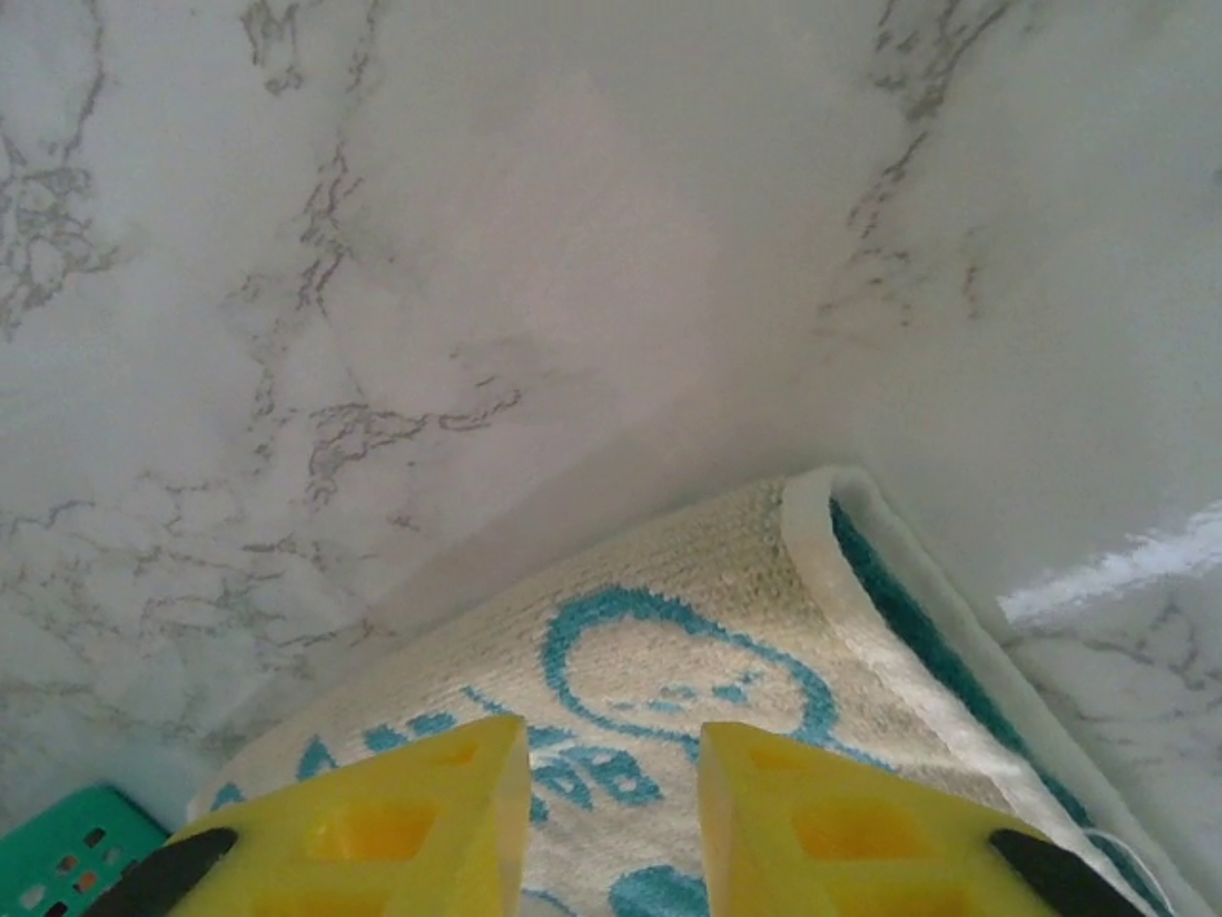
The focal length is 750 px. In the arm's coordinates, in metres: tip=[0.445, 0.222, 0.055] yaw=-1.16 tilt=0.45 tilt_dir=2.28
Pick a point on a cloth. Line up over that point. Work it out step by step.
Cloth: at (728, 610)
Where the gripper would land: (699, 601)
Error right in the picture: about 0.005 m
Error up in the picture: about 0.000 m
Picture right, in the arm's axes = (cos(yaw), sin(yaw)) = (cos(-1.16), sin(-1.16)) = (0.399, -0.917)
Picture up, in the arm's axes = (-sin(yaw), cos(yaw)) = (0.917, 0.399)
Move = error right * picture right + error up * picture up = 0.005 * (0.399, -0.917) + 0.000 * (0.917, 0.399) = (0.002, -0.005) m
New position = tip + move = (0.445, 0.222) + (0.002, -0.005) = (0.447, 0.217) m
Distance to move = sqrt(0.002^2 + (-0.005)^2) = 0.005 m
Already lined up (within 0.02 m)? 0.005 < 0.02, so yes
